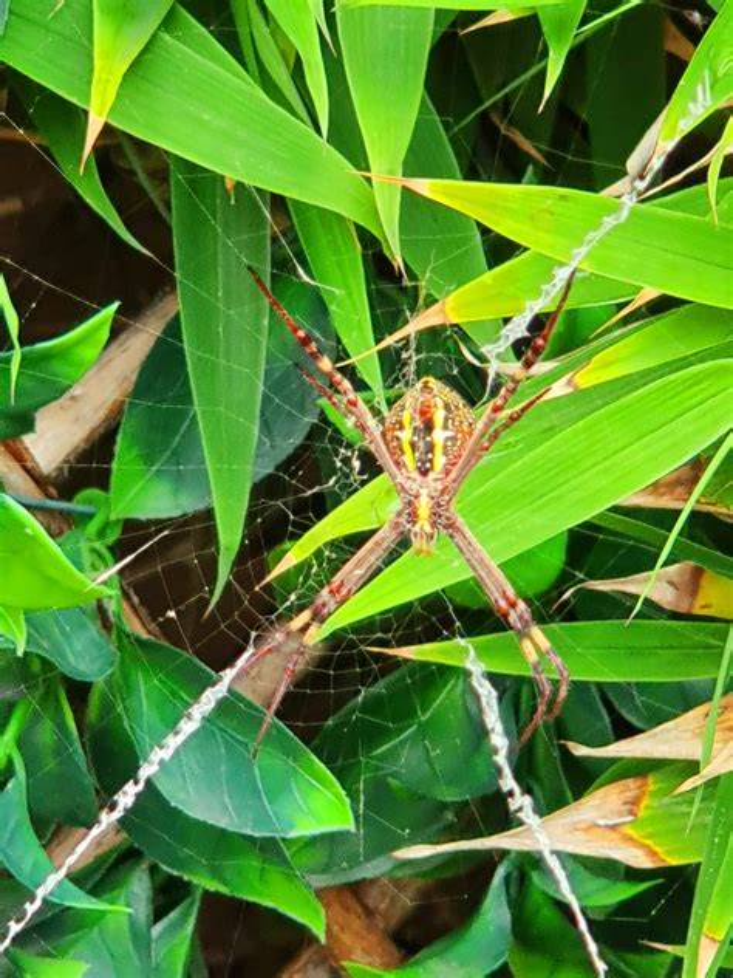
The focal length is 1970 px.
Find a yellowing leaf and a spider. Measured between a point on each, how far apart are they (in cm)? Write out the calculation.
Yellowing leaf: pixel (611, 827), depth ≈ 21.1 cm
Spider: pixel (426, 500), depth ≈ 20.8 cm
Gap in the image plane ≈ 4.0 cm
Depth gap = 21.1 − 20.8 = 0.3 cm
Total distance = √(gap in the image plane² + depth gap²) = √(4.0² + 0.3²) = 4.0 cm
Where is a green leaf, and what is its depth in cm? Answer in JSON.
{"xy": [221, 336], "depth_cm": 20.4}
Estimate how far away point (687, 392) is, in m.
0.18
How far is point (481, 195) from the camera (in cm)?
18.2
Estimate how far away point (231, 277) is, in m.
0.21
